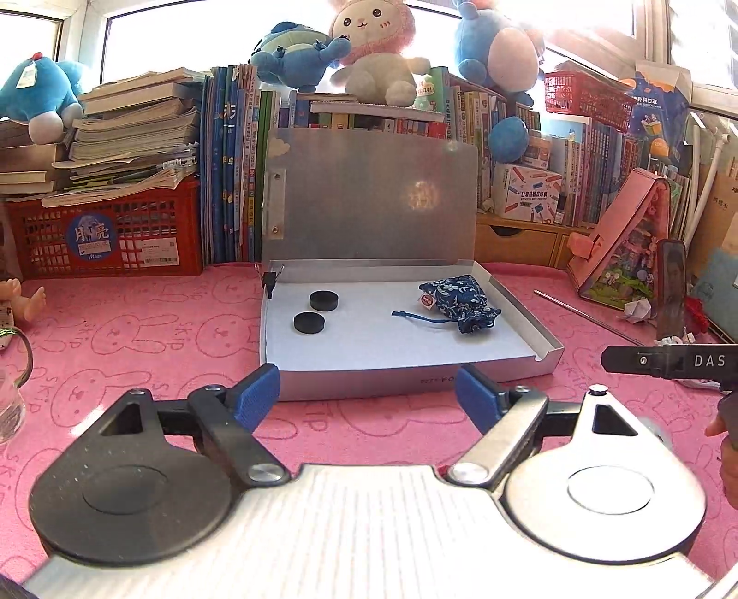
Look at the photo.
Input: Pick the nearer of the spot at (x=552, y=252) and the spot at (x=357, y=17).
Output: spot at (x=357, y=17)
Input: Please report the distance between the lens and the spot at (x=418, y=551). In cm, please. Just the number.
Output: 4.0
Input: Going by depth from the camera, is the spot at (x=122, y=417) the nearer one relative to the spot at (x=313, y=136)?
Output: yep
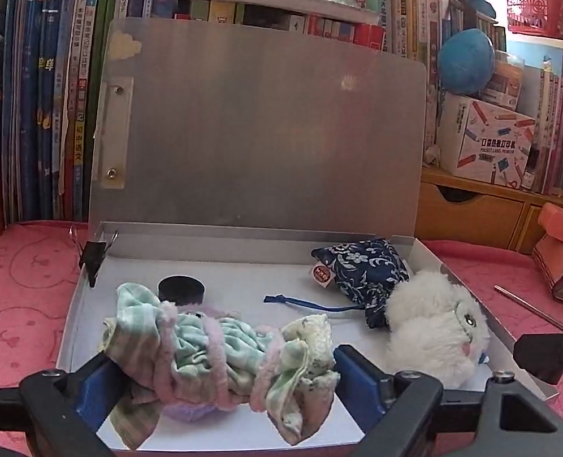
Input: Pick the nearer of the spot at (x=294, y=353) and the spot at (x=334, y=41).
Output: spot at (x=294, y=353)
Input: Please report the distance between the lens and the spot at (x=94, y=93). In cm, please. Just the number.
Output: 34.2
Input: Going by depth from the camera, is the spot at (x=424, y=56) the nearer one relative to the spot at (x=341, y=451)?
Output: nope
